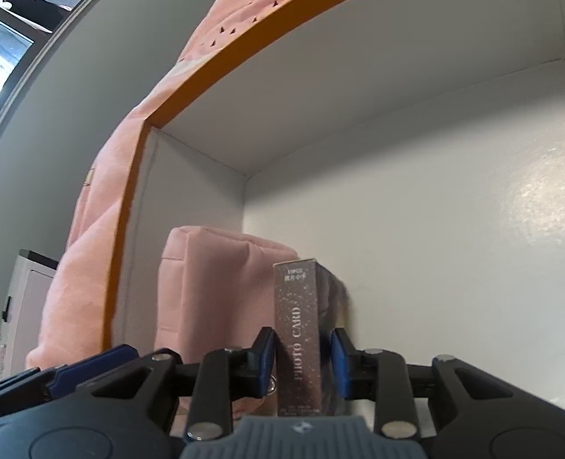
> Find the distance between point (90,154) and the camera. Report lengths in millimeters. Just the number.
1123
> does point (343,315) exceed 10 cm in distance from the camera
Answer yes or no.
Yes.
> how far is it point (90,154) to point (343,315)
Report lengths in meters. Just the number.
1.279
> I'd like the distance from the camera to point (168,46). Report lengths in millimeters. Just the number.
1272
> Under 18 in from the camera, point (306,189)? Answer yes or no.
Yes.
